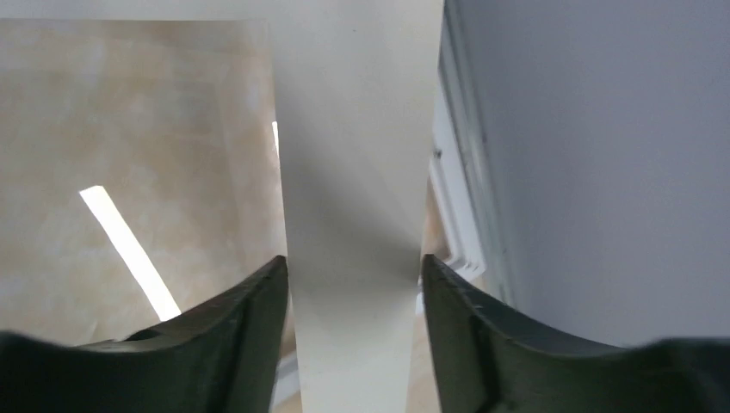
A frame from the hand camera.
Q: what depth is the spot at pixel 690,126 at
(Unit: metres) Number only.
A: 0.22
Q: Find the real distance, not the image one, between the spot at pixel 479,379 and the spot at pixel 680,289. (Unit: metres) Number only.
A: 0.28
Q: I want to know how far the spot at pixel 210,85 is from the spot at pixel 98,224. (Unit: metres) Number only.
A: 0.10
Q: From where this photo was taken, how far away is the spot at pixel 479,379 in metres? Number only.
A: 0.08
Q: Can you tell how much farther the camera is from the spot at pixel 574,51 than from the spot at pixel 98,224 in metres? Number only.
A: 0.04
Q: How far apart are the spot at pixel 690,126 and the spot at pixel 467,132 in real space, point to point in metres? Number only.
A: 0.15
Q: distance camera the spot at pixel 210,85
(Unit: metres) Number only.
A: 0.22
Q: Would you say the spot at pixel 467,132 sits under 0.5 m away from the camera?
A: Yes
